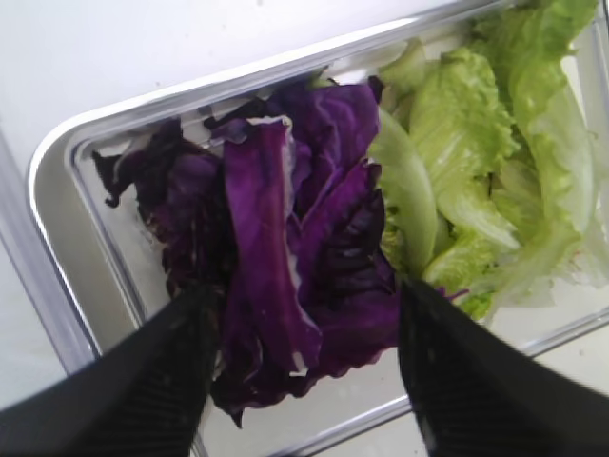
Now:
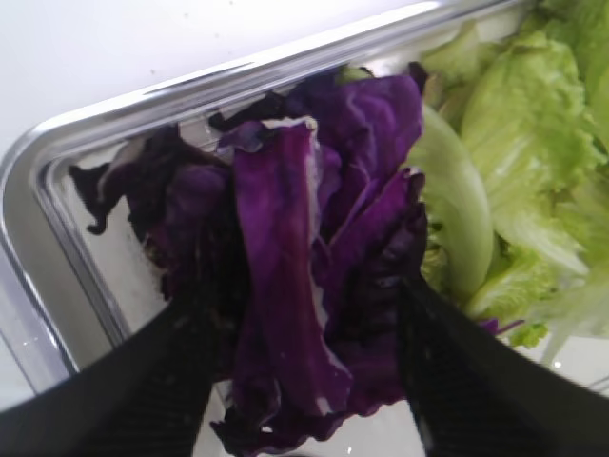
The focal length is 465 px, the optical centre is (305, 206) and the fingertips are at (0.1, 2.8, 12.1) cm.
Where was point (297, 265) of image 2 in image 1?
[274, 232]
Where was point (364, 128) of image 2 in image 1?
[330, 125]
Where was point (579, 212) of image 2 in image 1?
[510, 198]
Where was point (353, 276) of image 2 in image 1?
[322, 249]
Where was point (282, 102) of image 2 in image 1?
[263, 105]
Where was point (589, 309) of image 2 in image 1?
[522, 281]
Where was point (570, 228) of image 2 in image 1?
[504, 211]
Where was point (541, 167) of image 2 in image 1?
[473, 156]
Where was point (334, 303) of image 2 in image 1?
[306, 271]
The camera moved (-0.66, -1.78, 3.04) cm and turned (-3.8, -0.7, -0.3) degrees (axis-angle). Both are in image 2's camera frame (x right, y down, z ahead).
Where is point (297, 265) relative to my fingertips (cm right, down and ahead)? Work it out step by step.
In image 1: (274, 232)
Lens distortion: small
With the camera's turn undone = (274, 232) rotated by (3.8, 0.7, 0.3) degrees = (280, 201)
Parallax in y = 201 - 265 = -64 px
Pixels from centre = 201 - 206 = -5 px
Depth = (focal length * move down - pixels from centre * move ahead) / parallax = (465 * (-1.78) - (-5) * 3.04) / (-64) = (-827.7 - (-15.2)) / (-64) = -812.5 / (-64) = 12.7 cm
Right of the camera = (x - centre x) * depth / focal length = (297 - 305) * 12.7 / 465 = -0.2 cm
Down from the camera = (y - centre y) * depth / focal length = (265 - 206) * 12.7 / 465 = 1.6 cm
From the fingertips = (right, down, depth) - fingertips = (-0.2, 1.6, 12.7) - (0.1, 2.8, 12.1) = (-0.3, -1.2, 0.6) cm
Would the fingertips close on that exact spot? maybe
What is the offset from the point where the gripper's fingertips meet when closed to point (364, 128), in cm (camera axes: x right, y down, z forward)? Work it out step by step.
In image 1: (330, 125)
Lens distortion: small
With the camera's turn undone = (330, 125) rotated by (3.8, 0.7, 0.3) degrees = (337, 93)
Parallax in y = 93 - 128 = -35 px
Pixels from centre = 93 - 206 = -113 px
Depth = (focal length * move down - pixels from centre * move ahead) / parallax = (465 * (-1.78) - (-113) * 3.04) / (-35) = (-827.7 - (-343.52)) / (-35) = -484.18 / (-35) = 13.8 cm
Right of the camera = (x - centre x) * depth / focal length = (364 - 305) * 13.8 / 465 = 1.8 cm
Down from the camera = (y - centre y) * depth / focal length = (128 - 206) * 13.8 / 465 = -2.3 cm
From the fingertips = (right, down, depth) - fingertips = (1.8, -2.3, 13.8) - (0.1, 2.8, 12.1) = (1.7, -5.1, 1.7) cm
Would the fingertips close on that exact spot? no
